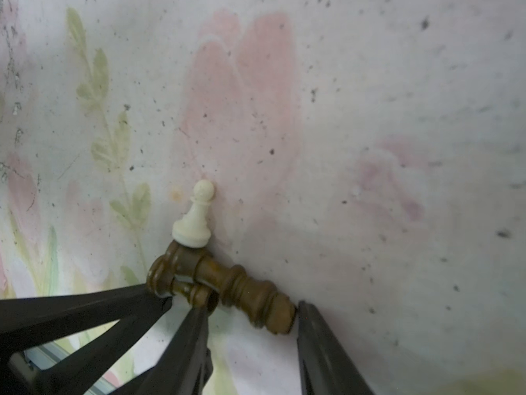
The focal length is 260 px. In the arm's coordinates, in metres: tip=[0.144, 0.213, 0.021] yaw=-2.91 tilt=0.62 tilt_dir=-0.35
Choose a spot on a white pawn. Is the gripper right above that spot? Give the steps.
White pawn: at (191, 233)
Where the gripper would land: (251, 319)
Gap right in the picture ≈ -0.030 m
Gap up in the picture ≈ 0.024 m
Picture right, in the arm's axes = (cos(yaw), sin(yaw)) = (cos(-2.91), sin(-2.91)) = (-0.973, -0.230)
Picture up, in the arm's axes = (-sin(yaw), cos(yaw)) = (0.230, -0.973)
Move = gap right · picture right + gap up · picture up = -0.030 · (-0.973, -0.230) + 0.024 · (0.230, -0.973) = (0.035, -0.016) m
Goal = tip + move = (0.144, 0.213) + (0.035, -0.016) = (0.179, 0.197) m
Distance to move = √(0.035² + (-0.016)²) = 0.038 m
Lined up (within 0.02 m)? 0.038 ≥ 0.02, so no
